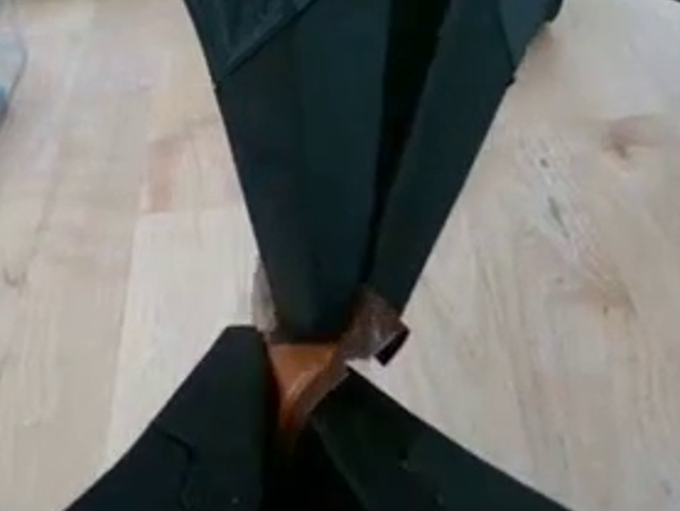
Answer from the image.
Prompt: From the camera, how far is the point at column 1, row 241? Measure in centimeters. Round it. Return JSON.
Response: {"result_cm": 34}

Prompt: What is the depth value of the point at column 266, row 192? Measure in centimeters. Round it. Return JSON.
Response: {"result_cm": 9}

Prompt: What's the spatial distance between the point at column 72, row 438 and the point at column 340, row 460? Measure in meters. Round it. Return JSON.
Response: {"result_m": 0.23}

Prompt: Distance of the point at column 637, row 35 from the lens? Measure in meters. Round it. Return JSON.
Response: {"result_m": 0.41}

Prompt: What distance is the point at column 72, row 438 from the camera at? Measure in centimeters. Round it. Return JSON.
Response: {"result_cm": 28}

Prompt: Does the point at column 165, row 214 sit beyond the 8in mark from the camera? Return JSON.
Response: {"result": true}

